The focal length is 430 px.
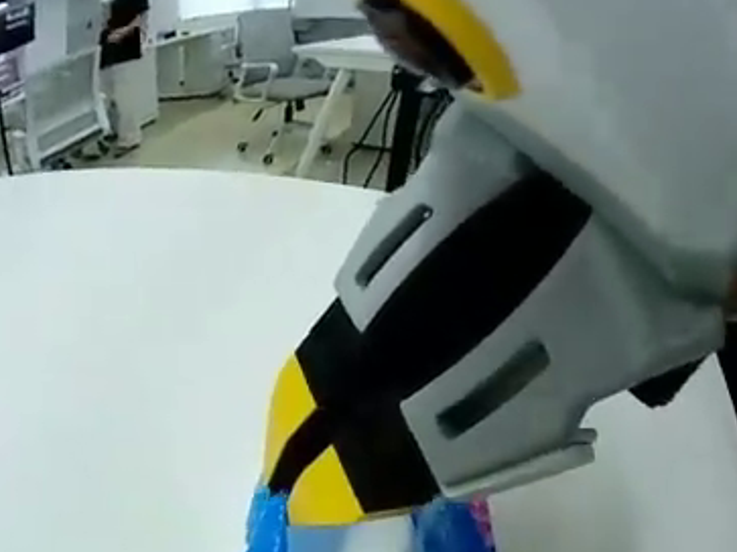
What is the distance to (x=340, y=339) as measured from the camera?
10.9cm

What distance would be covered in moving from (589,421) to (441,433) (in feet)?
0.64

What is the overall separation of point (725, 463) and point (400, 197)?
11.13 inches

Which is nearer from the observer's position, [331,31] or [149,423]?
[149,423]

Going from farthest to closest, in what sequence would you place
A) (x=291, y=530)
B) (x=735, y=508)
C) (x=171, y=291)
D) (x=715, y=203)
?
1. (x=171, y=291)
2. (x=735, y=508)
3. (x=291, y=530)
4. (x=715, y=203)

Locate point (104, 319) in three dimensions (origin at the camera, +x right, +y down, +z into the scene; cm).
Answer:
(-20.6, 2.0, 28.7)

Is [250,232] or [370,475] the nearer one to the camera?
[370,475]

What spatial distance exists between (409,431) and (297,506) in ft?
0.15

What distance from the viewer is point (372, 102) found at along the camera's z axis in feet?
8.30

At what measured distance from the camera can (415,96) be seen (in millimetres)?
591

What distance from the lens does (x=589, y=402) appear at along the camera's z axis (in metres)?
0.06

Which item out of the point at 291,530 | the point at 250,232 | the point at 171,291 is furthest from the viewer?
the point at 250,232

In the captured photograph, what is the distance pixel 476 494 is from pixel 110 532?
0.20m

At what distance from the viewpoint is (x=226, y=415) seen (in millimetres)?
224

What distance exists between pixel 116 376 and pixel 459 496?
0.25 metres

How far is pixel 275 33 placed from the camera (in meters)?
2.26

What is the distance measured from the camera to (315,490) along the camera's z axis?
0.330 ft

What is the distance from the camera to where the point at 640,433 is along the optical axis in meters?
0.22

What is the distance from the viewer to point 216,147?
2.72 meters

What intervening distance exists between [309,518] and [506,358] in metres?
0.07

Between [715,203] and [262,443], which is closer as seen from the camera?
[715,203]

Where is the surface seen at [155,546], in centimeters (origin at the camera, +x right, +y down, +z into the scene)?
(-11.2, 12.0, 15.9)

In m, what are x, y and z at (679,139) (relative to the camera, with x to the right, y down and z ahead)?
(0.033, -0.018, 0.037)
